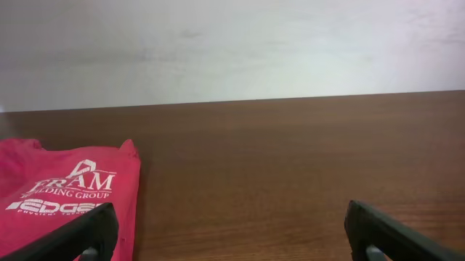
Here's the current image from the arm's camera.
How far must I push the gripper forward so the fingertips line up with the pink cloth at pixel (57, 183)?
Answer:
About 166 mm.
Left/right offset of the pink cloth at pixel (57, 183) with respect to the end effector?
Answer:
About 225 mm to the left, I think.
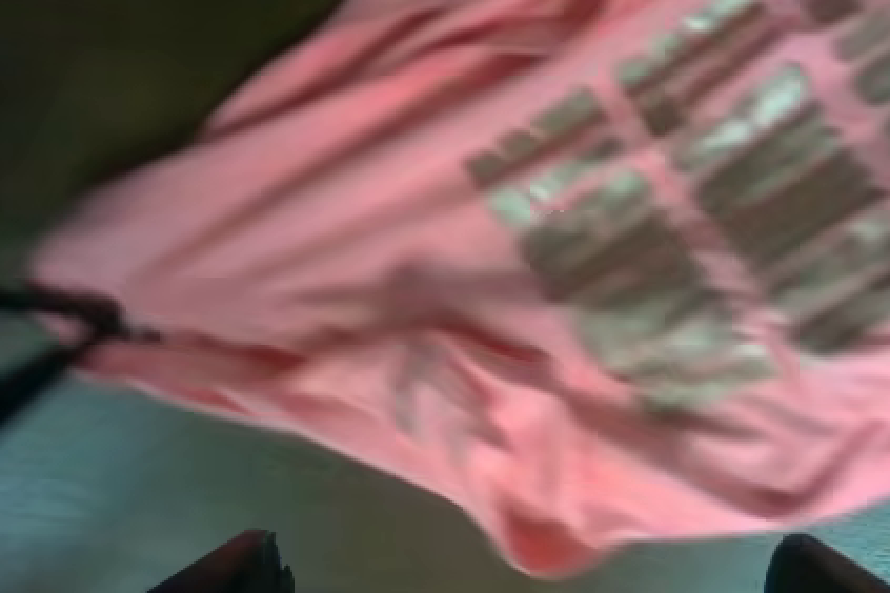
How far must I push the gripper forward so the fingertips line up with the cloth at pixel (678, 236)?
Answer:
About 215 mm.
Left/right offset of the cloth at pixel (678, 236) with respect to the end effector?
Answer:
About 66 mm to the right, I think.
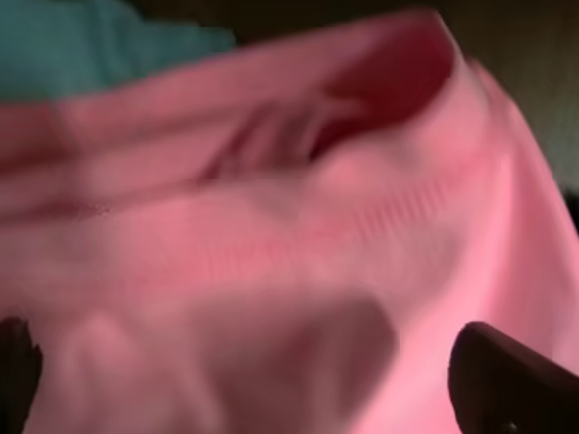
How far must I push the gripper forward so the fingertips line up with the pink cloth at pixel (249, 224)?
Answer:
About 39 mm.
